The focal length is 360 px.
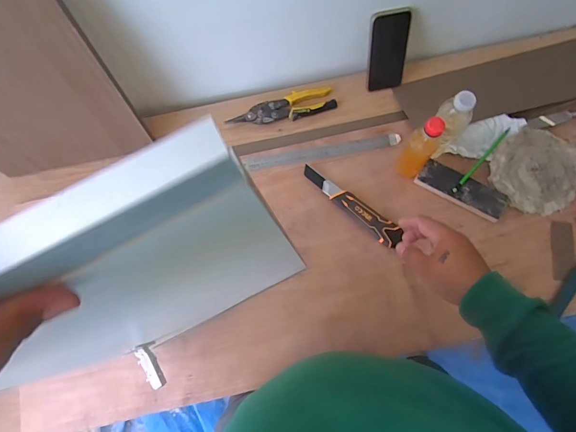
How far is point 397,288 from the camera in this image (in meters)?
0.70

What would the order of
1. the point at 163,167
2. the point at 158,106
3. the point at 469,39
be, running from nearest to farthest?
1. the point at 163,167
2. the point at 158,106
3. the point at 469,39

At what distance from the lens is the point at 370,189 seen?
0.76 metres

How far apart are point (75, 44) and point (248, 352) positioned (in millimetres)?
582

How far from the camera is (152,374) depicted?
0.57m

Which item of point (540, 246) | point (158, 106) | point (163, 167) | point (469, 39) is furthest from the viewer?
point (469, 39)

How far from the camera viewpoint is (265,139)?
800mm

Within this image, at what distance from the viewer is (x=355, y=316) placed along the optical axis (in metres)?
0.70

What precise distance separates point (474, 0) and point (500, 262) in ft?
3.24

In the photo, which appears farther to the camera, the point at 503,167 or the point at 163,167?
the point at 503,167

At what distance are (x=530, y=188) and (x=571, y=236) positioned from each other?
4.89 inches

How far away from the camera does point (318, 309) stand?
696mm

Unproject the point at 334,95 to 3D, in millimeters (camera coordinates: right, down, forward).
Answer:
(106, -274, 817)

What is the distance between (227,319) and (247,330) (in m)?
0.04

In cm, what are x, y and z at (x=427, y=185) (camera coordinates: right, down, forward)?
(28.9, -6.3, 74.5)

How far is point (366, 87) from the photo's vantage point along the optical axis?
2.667 feet

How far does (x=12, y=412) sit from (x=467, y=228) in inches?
37.26

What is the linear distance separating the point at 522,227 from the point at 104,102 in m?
0.82

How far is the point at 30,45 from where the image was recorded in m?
0.53

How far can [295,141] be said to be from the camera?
799mm

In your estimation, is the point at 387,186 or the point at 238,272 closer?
the point at 238,272

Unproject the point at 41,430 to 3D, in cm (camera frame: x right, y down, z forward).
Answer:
(-45.6, 39.7, 67.7)

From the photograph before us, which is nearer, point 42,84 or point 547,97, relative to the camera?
point 42,84
